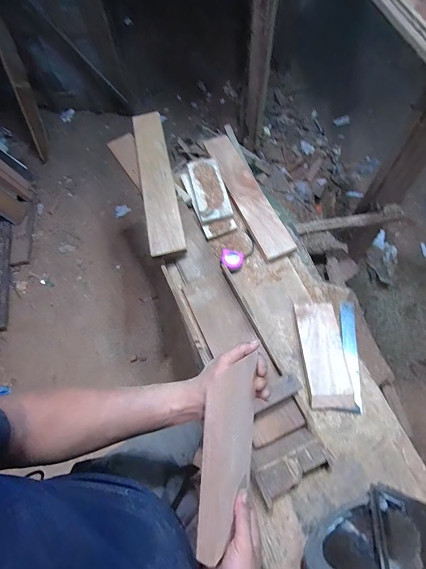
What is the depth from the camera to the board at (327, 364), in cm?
79.0
